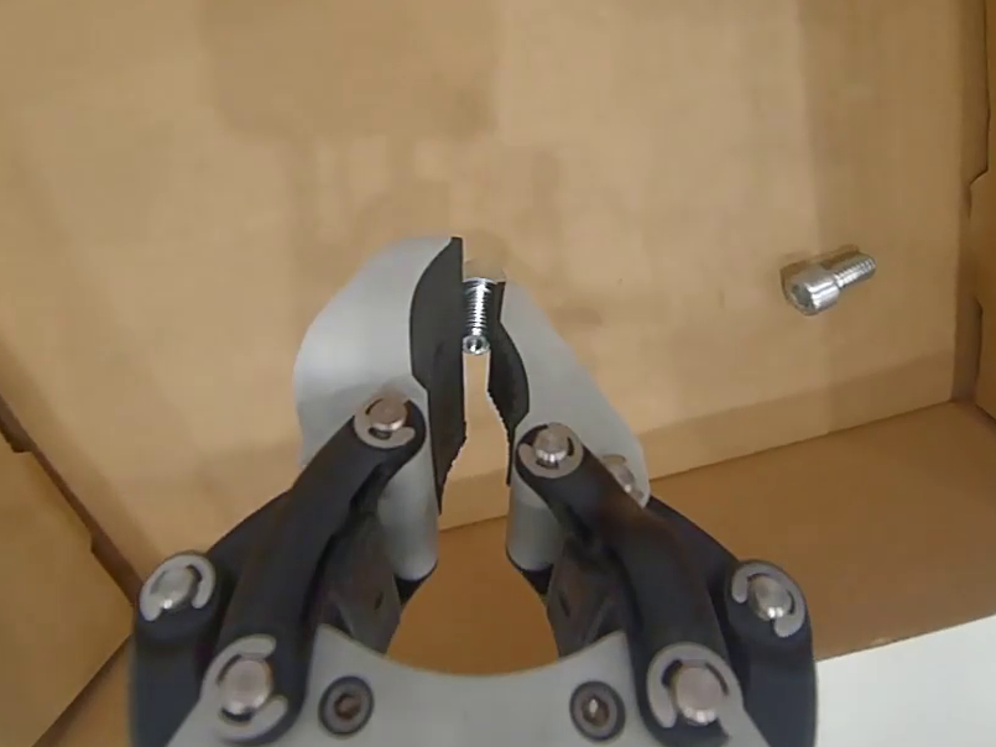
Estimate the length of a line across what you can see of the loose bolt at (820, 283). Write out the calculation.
Real span ≈ 2.4 cm
Edges: (783, 294), (875, 269)
Apparent span = √((875 − 783)² + (294 − 269)²) = 95 px
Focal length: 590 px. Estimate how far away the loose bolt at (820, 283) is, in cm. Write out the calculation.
Distance = focal length × real span ÷ apparent span = 590 × 2.4 ÷ 95 = 14.9 cm
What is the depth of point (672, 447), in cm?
18.3
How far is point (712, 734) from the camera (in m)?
0.056
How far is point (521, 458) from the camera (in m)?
0.091
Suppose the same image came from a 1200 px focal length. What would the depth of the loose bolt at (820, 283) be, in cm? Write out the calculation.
Distance = focal length × real span ÷ apparent span = 1200 × 2.4 ÷ 95 = 30.3 cm
